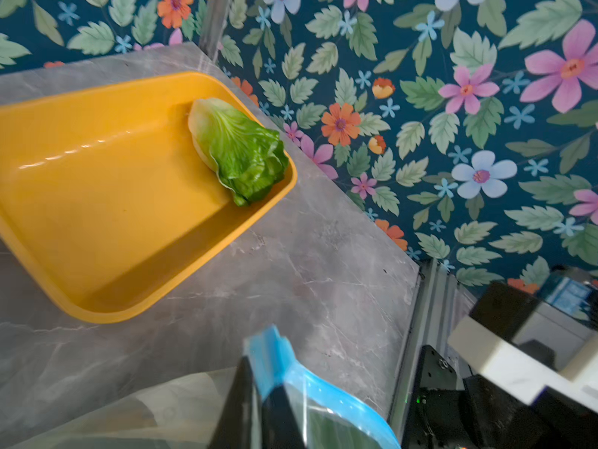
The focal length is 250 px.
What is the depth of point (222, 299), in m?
0.34
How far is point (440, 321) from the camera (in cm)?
49.1
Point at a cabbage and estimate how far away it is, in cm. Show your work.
Location: (240, 148)
Edges: (204, 99), (271, 187)
Size in pixels = √((271 − 204)² + (187 − 99)²) = 111 px
Physical size ≈ 16.5 cm
Depth = focal length × physical size ÷ size in pixels = 250 × 16.5 ÷ 111 = 37.2 cm
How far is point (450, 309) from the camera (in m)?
0.52
